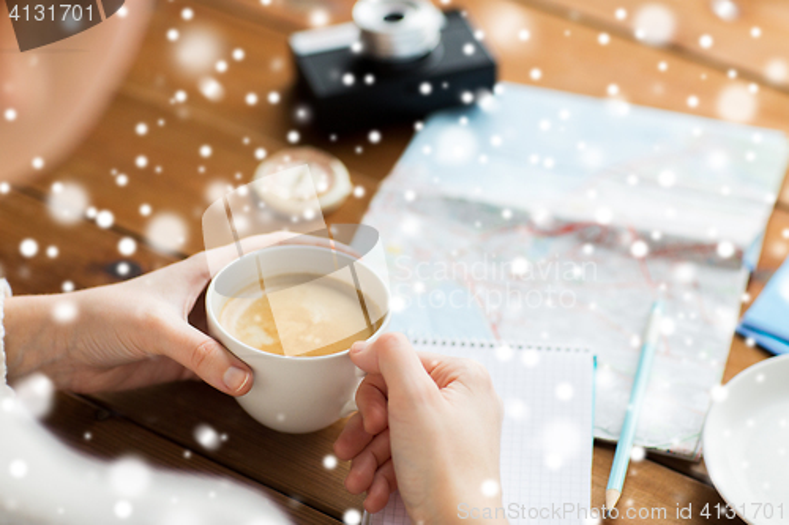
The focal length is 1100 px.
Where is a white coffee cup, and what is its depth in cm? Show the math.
Location: (294, 376)
Edges: (280, 246), (308, 431)
Size in pixels = √((308 - 280)² + (431 - 246)²) = 187 px
Real size ≈ 9.2 cm
Depth = focal length × real size / size in pixels = 1100 × 9.2 / 187 = 54.1 cm
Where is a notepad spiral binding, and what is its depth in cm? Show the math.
Location: (493, 344)
Edges: (409, 339), (590, 350)
Size in pixels = √((590 - 409)² + (350 - 339)²) = 181 px
Real size ≈ 10.1 cm
Depth = focal length × real size / size in pixels = 1100 × 10.1 / 181 = 61.4 cm
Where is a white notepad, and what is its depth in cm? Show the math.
Location: (532, 429)
Edges: (532, 346), (534, 522)
Size in pixels = √((534 - 532)² + (522 - 346)²) = 176 px
Real size ≈ 9.1 cm
Depth = focal length × real size / size in pixels = 1100 × 9.1 / 176 = 56.9 cm
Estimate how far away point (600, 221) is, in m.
0.708
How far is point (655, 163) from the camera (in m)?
0.757
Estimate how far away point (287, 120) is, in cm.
77.7
